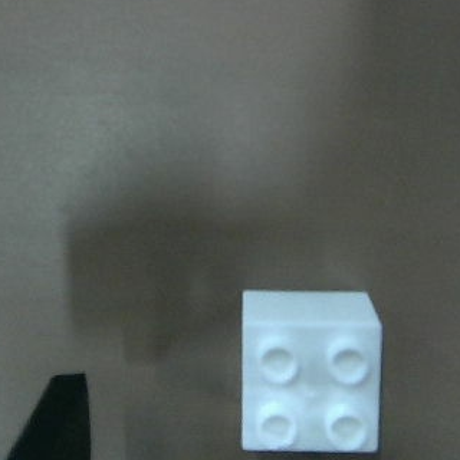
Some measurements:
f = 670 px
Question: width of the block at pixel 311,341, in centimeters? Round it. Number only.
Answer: 3

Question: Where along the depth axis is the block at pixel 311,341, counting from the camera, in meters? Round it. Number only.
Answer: 0.16

